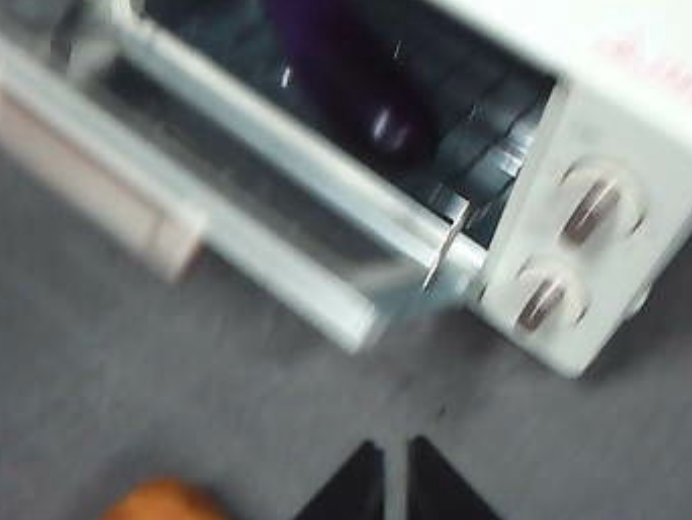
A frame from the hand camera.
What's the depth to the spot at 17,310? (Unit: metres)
about 0.485 m
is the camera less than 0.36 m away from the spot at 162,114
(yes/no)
no
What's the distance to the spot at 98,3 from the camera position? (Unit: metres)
about 0.557 m
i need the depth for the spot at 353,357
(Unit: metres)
about 0.493 m
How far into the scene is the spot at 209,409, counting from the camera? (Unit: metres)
about 0.466 m
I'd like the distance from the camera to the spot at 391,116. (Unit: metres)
about 0.466 m
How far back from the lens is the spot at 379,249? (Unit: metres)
about 0.533 m
